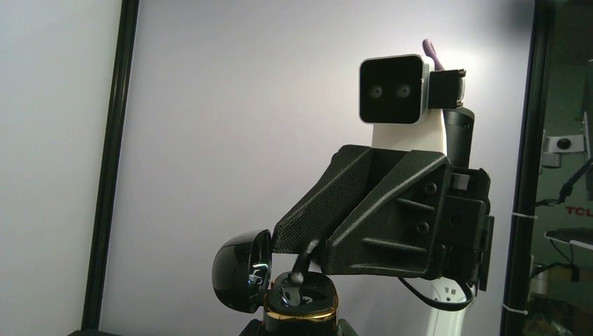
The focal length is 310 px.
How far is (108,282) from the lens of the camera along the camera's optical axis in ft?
2.64

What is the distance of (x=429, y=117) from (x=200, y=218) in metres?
0.69

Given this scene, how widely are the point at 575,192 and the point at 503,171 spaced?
0.13 m

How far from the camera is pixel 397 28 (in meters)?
0.72

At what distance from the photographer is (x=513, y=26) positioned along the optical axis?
683mm

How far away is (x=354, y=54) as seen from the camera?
2.418ft

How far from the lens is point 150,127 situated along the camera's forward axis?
0.81 metres

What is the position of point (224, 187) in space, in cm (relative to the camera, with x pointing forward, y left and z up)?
(77.1, 19.0, -4.3)

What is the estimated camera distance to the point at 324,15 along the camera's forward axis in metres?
0.75

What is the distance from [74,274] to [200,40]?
0.67 m

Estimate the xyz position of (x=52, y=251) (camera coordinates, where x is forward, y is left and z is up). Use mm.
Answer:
(678, 555, -183)

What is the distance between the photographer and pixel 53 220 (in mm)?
672

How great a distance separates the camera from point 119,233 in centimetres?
80.8

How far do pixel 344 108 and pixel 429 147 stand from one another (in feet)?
1.89

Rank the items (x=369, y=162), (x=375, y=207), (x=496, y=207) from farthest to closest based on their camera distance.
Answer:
(x=496, y=207), (x=369, y=162), (x=375, y=207)

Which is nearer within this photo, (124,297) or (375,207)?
(375,207)

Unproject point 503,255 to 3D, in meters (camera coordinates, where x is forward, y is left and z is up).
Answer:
(0.670, -0.456, -0.190)

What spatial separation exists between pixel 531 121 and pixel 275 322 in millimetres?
784

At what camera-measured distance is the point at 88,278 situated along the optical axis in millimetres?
788

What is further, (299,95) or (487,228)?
(299,95)

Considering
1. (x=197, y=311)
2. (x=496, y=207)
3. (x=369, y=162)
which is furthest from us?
(x=197, y=311)

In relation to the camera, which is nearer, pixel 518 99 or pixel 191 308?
pixel 518 99

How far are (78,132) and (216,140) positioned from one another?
318 millimetres
